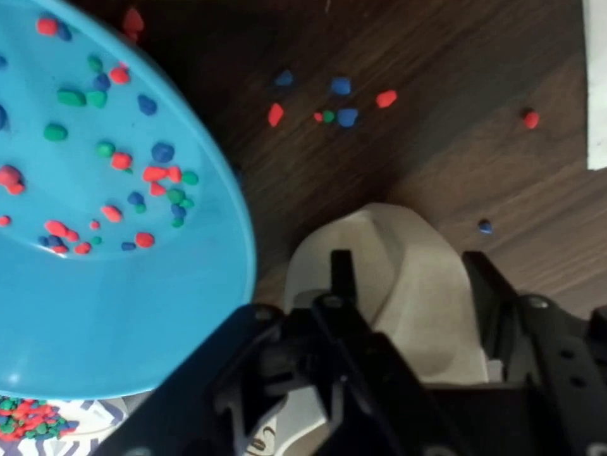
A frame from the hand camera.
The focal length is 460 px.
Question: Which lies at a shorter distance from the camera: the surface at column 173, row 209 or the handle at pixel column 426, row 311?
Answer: The handle at pixel column 426, row 311

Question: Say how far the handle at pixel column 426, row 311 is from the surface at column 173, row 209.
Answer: Roughly 12.1 cm

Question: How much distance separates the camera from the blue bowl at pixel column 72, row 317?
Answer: Roughly 22.2 cm

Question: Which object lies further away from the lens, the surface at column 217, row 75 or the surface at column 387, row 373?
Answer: The surface at column 217, row 75

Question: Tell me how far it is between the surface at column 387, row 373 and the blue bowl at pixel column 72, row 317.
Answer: Roughly 18.2 cm

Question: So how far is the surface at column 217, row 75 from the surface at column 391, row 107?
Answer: Roughly 6.9 cm

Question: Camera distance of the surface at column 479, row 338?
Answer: Roughly 14.6 cm

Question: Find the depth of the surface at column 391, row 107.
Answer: Roughly 18.5 cm

